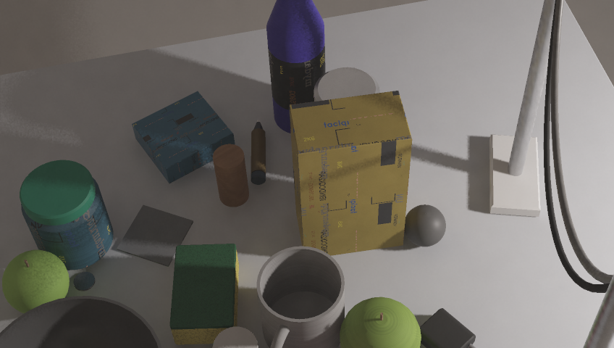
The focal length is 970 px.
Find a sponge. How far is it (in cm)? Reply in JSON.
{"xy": [204, 292], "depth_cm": 92.4}
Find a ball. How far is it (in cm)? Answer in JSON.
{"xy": [424, 225], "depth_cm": 96.1}
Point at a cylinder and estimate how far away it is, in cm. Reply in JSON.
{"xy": [231, 175], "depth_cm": 98.6}
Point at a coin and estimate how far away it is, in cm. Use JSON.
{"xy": [84, 281], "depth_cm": 97.7}
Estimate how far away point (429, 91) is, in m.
1.12
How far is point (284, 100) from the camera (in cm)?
104.9
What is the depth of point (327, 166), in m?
0.87
